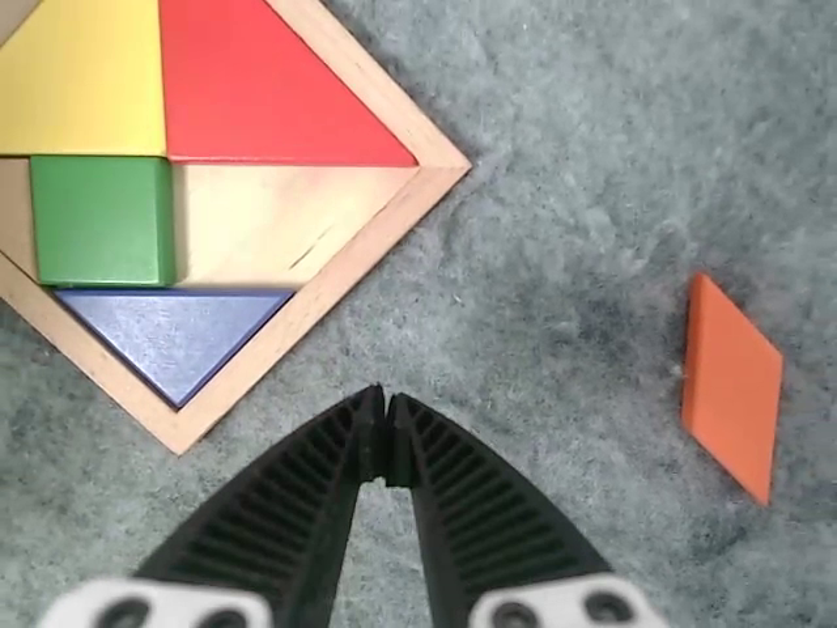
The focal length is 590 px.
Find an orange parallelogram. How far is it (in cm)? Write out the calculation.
Pixel: (733, 385)
Endpoints: (683, 385), (779, 391)
Size in pixels = sqrt((779 - 683)**2 + (391 - 385)**2) = 96 px
Actual size ~ 2.7 cm
Depth = focal length * actual size / size in pixels = 590 * 2.7 / 96 = 16.6 cm
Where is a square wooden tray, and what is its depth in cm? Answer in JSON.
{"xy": [328, 280], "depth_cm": 16.9}
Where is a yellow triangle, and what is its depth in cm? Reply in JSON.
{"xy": [92, 79], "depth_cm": 15.9}
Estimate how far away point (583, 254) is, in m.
0.17
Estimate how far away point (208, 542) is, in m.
0.08
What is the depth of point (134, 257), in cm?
16.5
